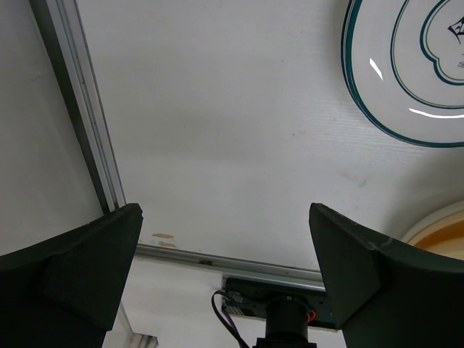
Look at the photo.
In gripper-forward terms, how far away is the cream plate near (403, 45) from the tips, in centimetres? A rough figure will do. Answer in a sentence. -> The axial distance from the jaws to the cream plate near (403, 45) is 13 cm.
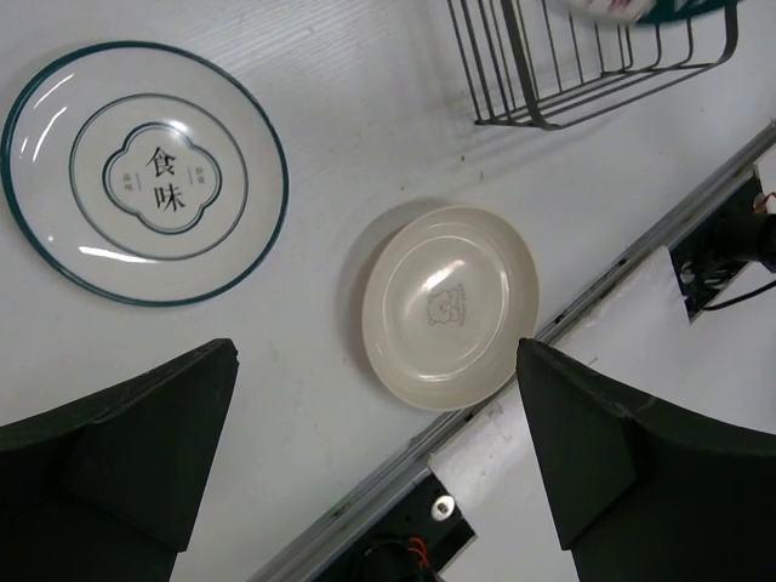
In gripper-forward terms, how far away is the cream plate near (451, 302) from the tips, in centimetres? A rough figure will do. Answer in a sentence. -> The axial distance from the jaws to the cream plate near (451, 302) is 21 cm.
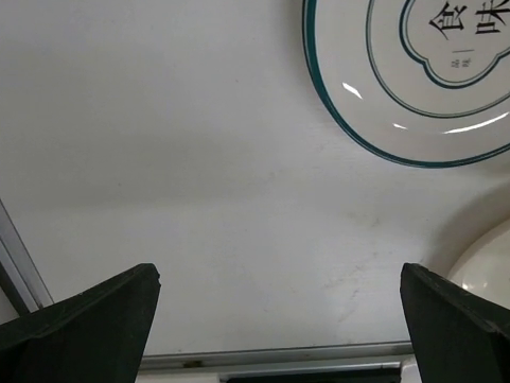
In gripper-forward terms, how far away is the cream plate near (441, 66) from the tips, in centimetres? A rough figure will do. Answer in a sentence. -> The axial distance from the jaws to the cream plate near (441, 66) is 16 cm.
